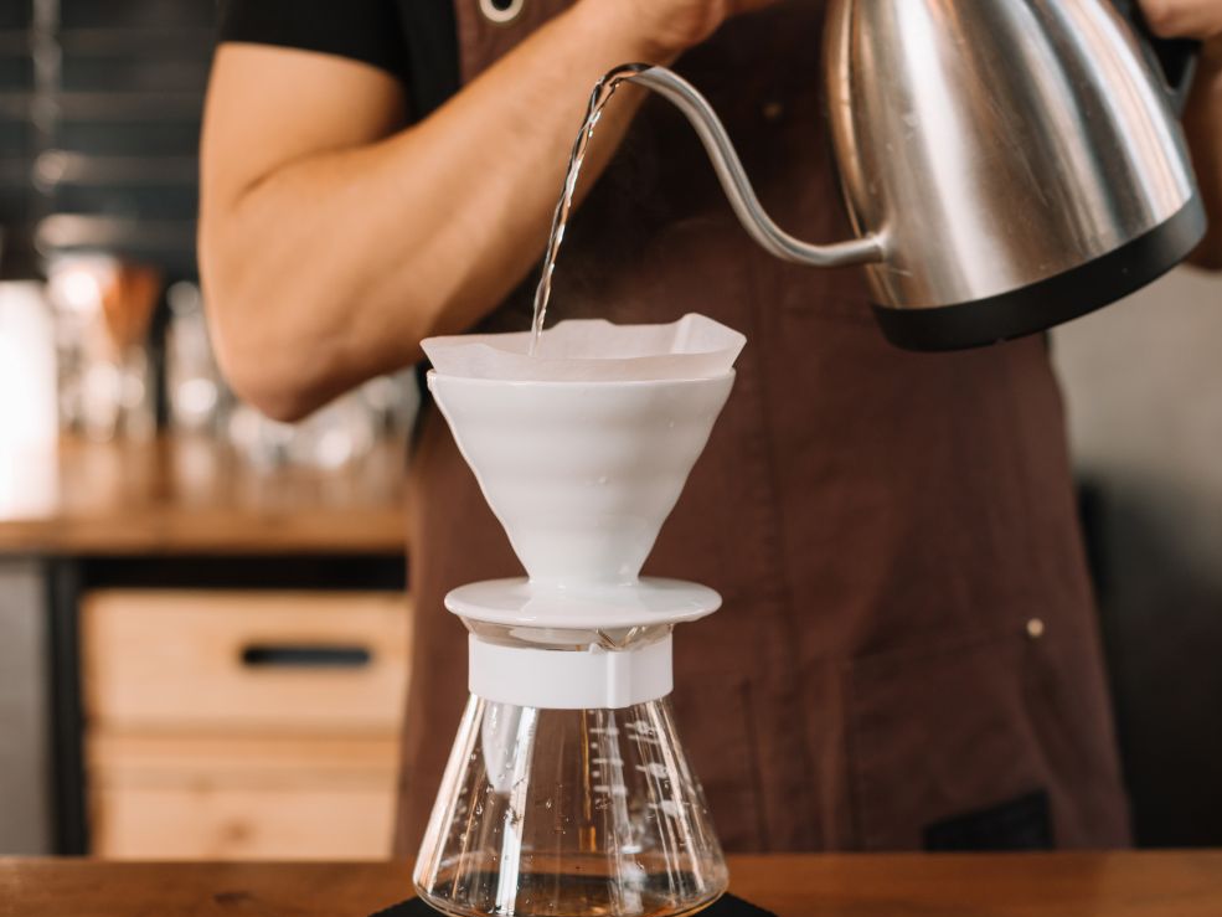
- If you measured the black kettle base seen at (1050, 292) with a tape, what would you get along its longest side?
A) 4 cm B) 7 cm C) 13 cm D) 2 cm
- C
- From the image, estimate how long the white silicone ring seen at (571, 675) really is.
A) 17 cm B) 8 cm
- B
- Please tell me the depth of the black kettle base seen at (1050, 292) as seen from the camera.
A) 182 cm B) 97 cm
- B
